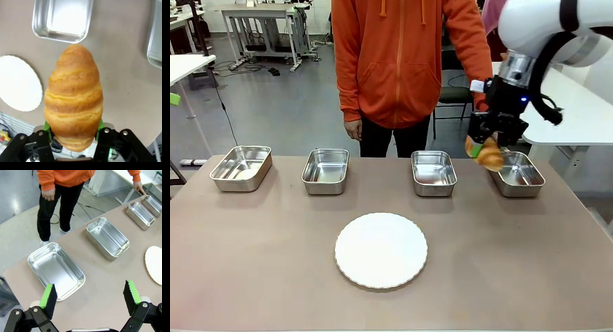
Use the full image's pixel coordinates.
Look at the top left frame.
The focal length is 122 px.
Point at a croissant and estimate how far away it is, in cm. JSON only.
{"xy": [74, 98], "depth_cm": 9.5}
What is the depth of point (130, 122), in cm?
36.3
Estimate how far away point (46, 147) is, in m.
0.082
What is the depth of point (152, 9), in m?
0.202
